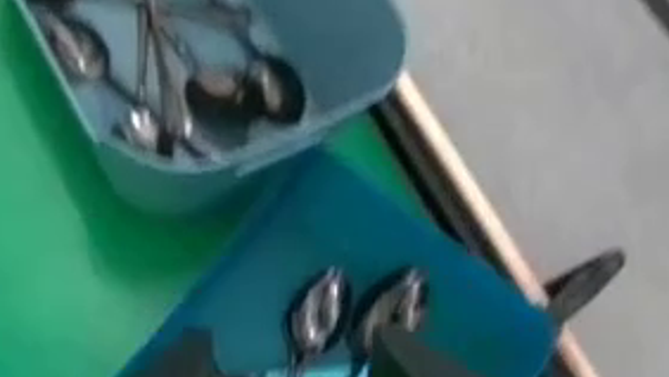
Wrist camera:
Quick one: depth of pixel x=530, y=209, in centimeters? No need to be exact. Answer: Pixel x=530, y=209 lies at roughly 158 cm from the camera.
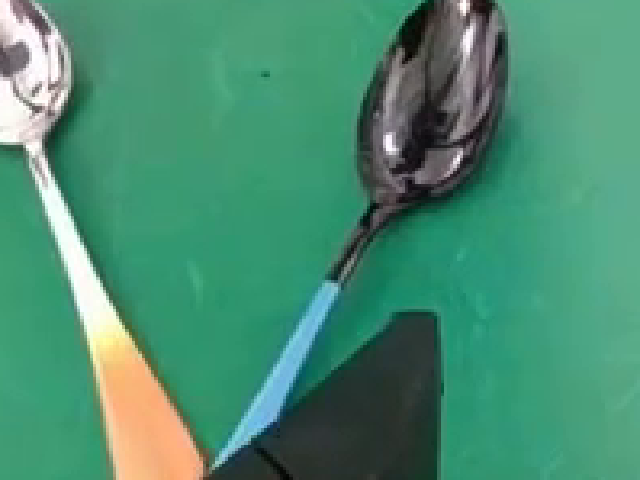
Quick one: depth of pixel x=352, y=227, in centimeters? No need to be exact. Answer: Pixel x=352, y=227 lies at roughly 30 cm from the camera.
